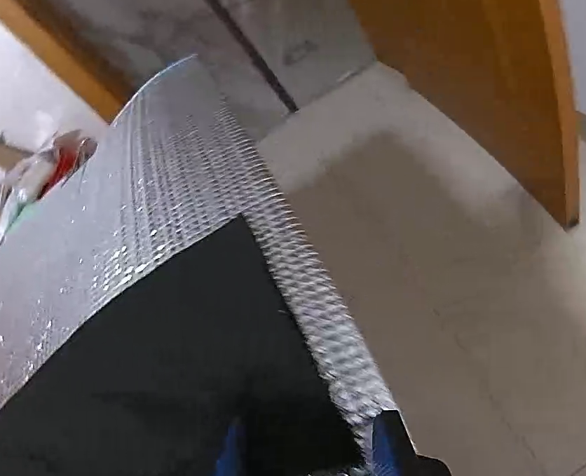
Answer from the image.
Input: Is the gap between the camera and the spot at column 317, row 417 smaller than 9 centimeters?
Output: no
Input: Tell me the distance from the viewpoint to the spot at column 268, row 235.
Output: Estimated at 17.7 centimeters.
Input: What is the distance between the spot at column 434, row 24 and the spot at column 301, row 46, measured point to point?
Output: Around 68.6 centimeters.
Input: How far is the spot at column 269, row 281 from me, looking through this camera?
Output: It's 16.1 centimeters away.
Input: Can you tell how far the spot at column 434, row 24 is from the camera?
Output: The camera is 87.3 centimeters from the spot at column 434, row 24.
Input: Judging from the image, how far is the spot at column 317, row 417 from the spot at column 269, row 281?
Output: Looks like 5.7 centimeters.
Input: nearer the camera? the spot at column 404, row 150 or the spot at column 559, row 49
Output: The spot at column 559, row 49 is closest.
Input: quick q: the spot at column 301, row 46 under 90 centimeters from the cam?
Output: no
